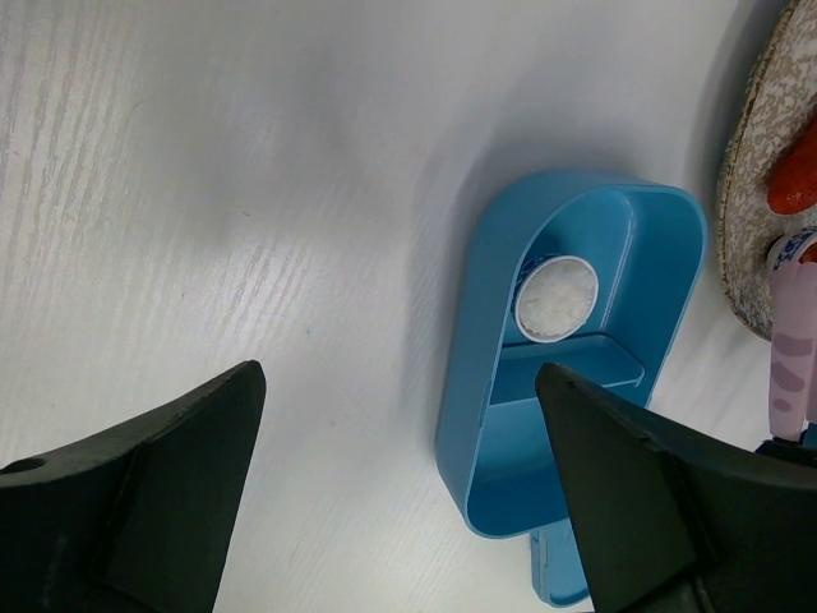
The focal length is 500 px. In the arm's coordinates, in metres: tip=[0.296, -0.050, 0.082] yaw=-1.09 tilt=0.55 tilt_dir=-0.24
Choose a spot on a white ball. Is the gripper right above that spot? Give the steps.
White ball: pixel (553, 298)
Spot straight below the gripper: (341, 285)
Error right in the image ~ 0.088 m
Error up in the image ~ -0.007 m
Image right, in the arm's axes = (cos(yaw), sin(yaw)) = (cos(-1.09), sin(-1.09)) = (0.462, -0.887)
Image up, in the arm's axes = (-sin(yaw), cos(yaw)) = (0.887, 0.462)
Move = error right * image right + error up * image up = 0.088 * (0.462, -0.887) + (-0.007) * (0.887, 0.462) = (0.034, -0.081) m
Target = tip + move = (0.296, -0.050) + (0.034, -0.081) = (0.330, -0.131) m
Distance to move = sqrt(0.034**2 + (-0.081)**2) = 0.088 m
Lined up (within 0.02 m)? 0.088 >= 0.02, so no
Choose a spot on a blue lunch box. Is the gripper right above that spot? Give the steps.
Blue lunch box: pixel (458, 385)
Spot straight below the gripper: (341, 285)
Error right in the image ~ 0.051 m
Error up in the image ~ -0.052 m
Image right, in the arm's axes = (cos(yaw), sin(yaw)) = (cos(-1.09), sin(-1.09)) = (0.462, -0.887)
Image up, in the arm's axes = (-sin(yaw), cos(yaw)) = (0.887, 0.462)
Move = error right * image right + error up * image up = 0.051 * (0.462, -0.887) + (-0.052) * (0.887, 0.462) = (-0.023, -0.069) m
Target = tip + move = (0.296, -0.050) + (-0.023, -0.069) = (0.273, -0.119) m
Distance to move = sqrt((-0.023)**2 + (-0.069)**2) = 0.073 m
Lined up (within 0.02 m)? 0.073 >= 0.02, so no
